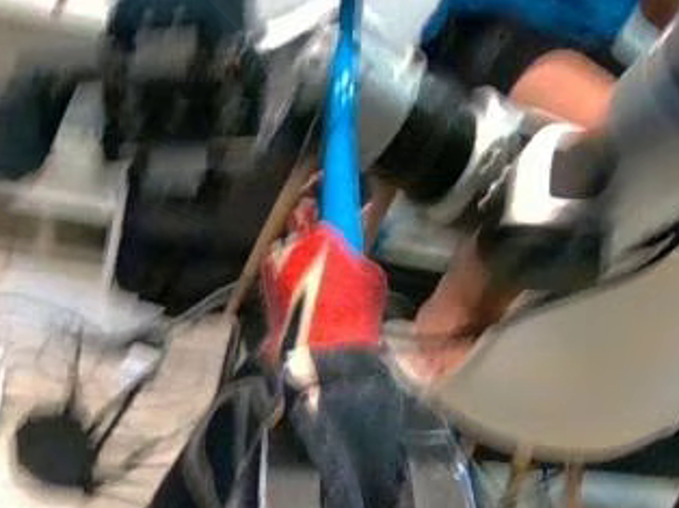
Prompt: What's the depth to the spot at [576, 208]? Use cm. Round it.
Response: 42

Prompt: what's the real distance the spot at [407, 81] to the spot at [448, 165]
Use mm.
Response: 46

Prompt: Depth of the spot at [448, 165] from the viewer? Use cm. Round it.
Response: 44

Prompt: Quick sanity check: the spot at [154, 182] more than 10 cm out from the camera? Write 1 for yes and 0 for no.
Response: 1

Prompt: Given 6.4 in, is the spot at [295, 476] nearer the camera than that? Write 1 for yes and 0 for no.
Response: 1

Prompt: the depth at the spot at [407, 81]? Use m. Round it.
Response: 0.42

